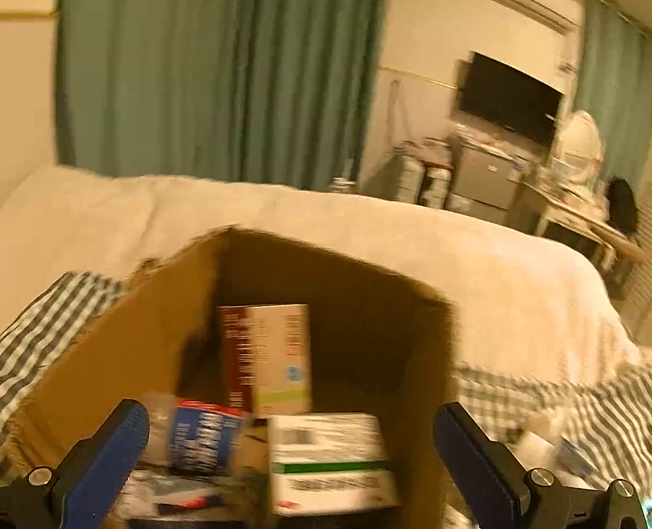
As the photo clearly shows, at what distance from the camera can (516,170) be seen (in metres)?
1.76

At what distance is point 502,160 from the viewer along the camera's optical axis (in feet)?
5.73

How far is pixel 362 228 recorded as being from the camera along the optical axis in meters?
0.55

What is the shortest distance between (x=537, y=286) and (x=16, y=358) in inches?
28.92

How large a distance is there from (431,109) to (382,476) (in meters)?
2.19

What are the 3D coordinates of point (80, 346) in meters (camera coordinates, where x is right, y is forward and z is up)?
(-0.146, 0.165, -0.046)

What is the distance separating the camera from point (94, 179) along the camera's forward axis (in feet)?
2.06

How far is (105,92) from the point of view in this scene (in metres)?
0.84

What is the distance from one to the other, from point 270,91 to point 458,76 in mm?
1199

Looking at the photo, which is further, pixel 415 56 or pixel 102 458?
pixel 415 56

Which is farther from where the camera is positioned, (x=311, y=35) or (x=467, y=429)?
(x=311, y=35)

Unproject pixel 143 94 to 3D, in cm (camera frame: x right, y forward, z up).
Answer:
(-66.0, 106.9, 66.9)

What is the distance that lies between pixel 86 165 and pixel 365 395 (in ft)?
3.32

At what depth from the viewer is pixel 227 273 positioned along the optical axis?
0.32 metres

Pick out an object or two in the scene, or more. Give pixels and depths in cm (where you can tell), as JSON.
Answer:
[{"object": "grey checked cloth", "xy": [585, 398]}, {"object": "blue packet", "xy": [203, 441], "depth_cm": 21.0}, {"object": "open cardboard box", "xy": [169, 309], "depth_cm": 25.8}, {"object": "dark packet", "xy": [186, 528], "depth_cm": 16.9}]

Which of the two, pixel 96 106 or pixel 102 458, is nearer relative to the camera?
pixel 102 458

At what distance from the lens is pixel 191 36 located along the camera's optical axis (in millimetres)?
1286

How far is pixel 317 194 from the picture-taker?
0.65 m
